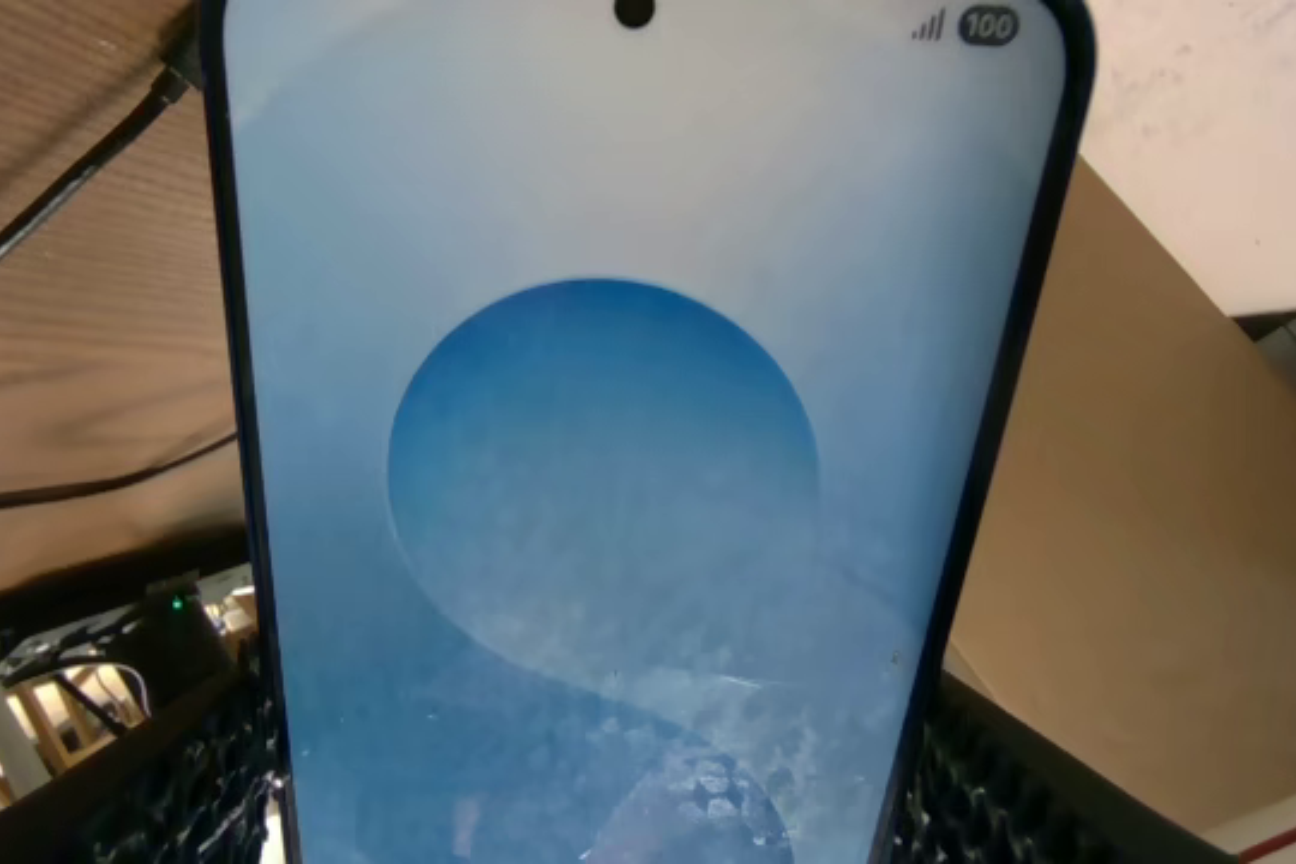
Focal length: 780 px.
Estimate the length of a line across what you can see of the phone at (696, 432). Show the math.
Real size: about 7.5 cm
Opposite edges: (241, 432), (999, 432)
Size in the image = 999 - 241 = 758 px
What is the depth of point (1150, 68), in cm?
61.0
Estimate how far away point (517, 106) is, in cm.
6.7
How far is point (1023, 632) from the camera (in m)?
0.83
